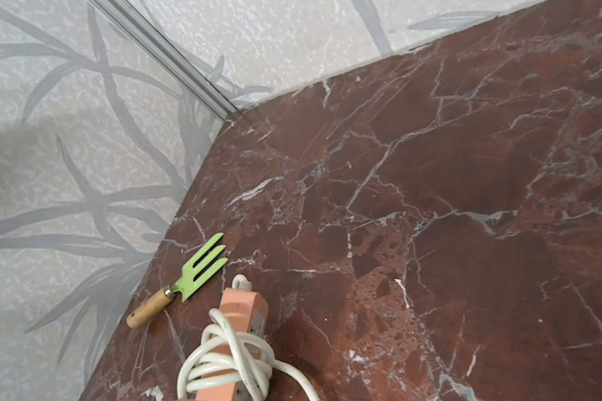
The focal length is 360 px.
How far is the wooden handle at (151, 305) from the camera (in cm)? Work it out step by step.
Real size: about 7.5 cm
Endpoints: (128, 326), (166, 294)
Apparent size = sqrt((166 - 128)^2 + (326 - 294)^2) = 50 px
Depth = focal length * real size / apparent size = 360 * 7.5 / 50 = 54.0 cm
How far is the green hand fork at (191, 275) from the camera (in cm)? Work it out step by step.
Real size: about 18.3 cm
Endpoints: (135, 329), (224, 245)
Apparent size = sqrt((224 - 135)^2 + (329 - 245)^2) = 122 px
Depth = focal length * real size / apparent size = 360 * 18.3 / 122 = 54.0 cm
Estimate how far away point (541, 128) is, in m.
0.281
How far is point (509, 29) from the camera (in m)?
0.350
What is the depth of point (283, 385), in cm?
33.0
